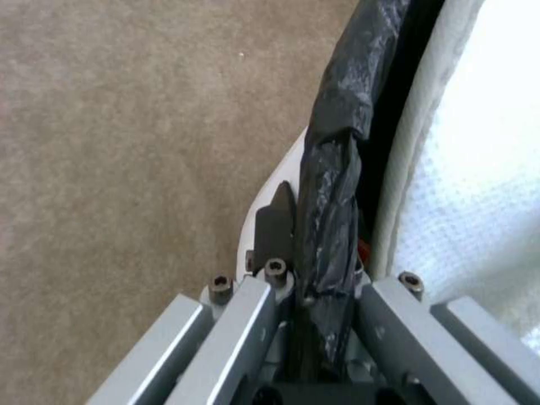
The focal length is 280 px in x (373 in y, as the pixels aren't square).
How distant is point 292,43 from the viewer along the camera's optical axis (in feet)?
1.687

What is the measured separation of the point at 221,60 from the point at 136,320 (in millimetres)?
336

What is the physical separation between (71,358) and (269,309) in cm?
34.1

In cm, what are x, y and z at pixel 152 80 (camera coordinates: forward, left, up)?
(44.7, 19.1, 14.7)

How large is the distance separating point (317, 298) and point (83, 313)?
0.350m

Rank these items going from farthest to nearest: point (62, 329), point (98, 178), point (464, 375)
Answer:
point (98, 178) → point (62, 329) → point (464, 375)

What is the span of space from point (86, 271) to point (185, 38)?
32.5cm

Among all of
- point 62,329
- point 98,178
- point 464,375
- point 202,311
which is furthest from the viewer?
point 98,178

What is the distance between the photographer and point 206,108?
443 mm

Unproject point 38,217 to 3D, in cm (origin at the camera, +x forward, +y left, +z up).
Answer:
(35.7, 30.4, -1.7)

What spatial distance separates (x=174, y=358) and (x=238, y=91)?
16.77 inches

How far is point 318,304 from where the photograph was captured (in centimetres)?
8.6

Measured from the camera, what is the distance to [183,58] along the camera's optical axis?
0.468 m

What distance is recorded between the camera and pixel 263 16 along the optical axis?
1.723ft

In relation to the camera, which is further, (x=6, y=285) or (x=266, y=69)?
(x=266, y=69)

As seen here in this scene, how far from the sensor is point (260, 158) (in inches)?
16.83

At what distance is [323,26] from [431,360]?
21.91 inches

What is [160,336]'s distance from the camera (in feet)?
0.241

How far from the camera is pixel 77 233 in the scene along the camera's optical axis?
35.6cm

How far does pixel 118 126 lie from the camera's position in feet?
1.354

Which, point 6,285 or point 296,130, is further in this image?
point 296,130

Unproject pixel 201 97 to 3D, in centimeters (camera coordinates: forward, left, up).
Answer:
(44.8, 11.2, 12.6)

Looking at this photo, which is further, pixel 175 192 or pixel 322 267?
pixel 175 192
